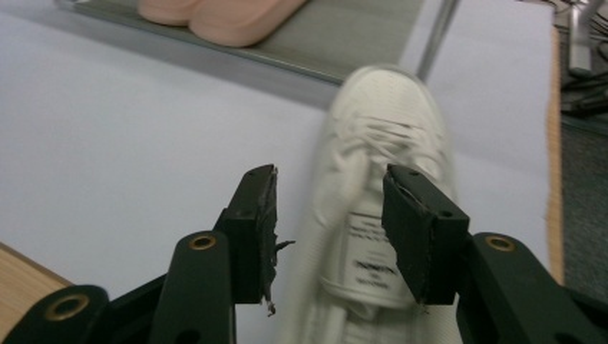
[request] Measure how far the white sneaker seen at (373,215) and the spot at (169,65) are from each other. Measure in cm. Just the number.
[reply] 29.7
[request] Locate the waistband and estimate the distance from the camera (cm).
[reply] Can't see any waistband.
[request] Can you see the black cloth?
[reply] No.
